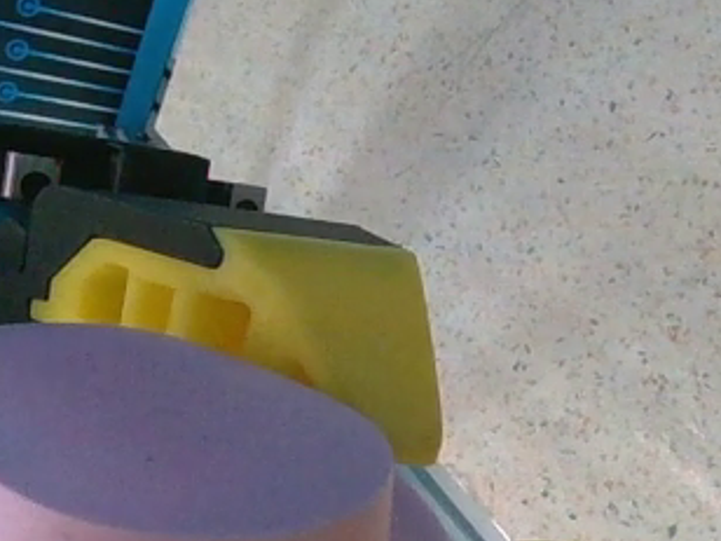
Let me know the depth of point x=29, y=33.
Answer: 0.721 m.
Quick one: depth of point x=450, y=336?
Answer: 0.459 m.
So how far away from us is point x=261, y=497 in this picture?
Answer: 0.081 m.
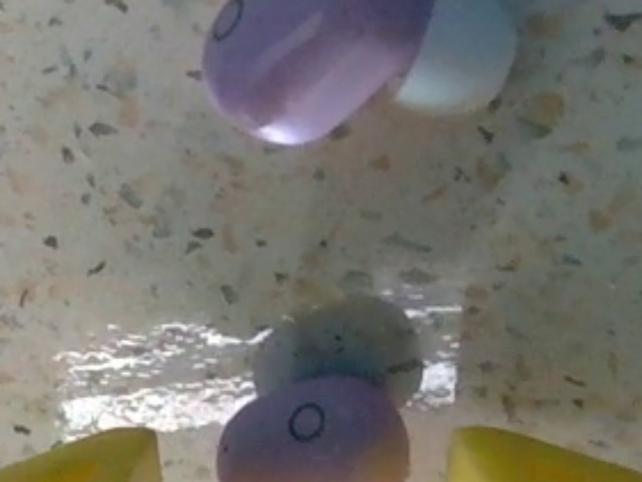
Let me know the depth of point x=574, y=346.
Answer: 0.097 m.
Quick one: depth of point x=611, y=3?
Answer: 0.079 m.
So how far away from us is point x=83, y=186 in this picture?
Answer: 0.099 m.
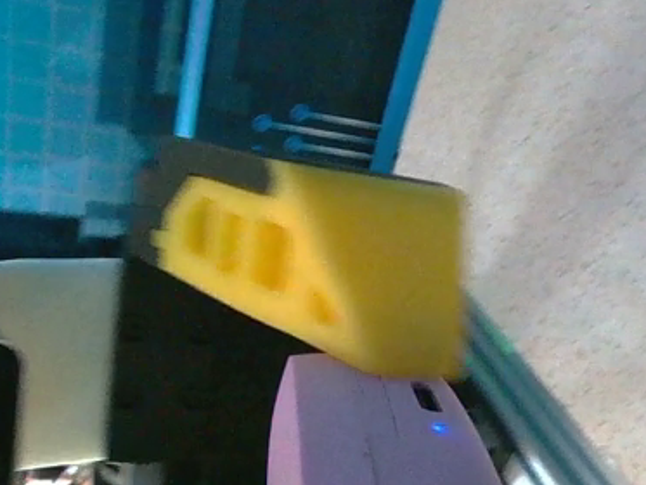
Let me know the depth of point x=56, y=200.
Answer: 0.746 m.
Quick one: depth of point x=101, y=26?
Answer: 0.682 m.
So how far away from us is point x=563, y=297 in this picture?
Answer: 0.443 m.
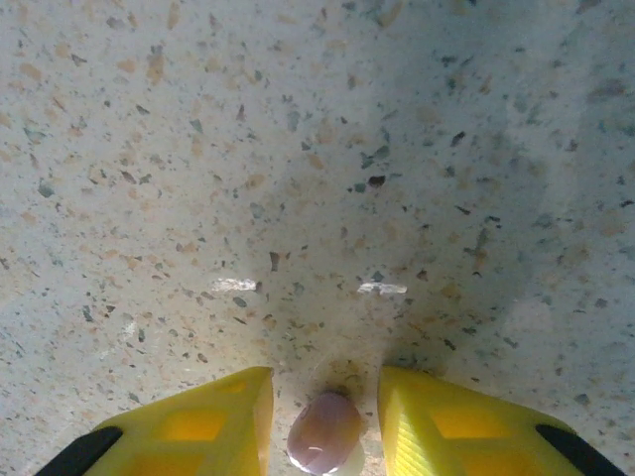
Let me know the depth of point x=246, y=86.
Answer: 0.066 m.
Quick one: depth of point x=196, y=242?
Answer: 0.085 m.
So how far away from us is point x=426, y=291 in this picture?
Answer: 0.078 m.
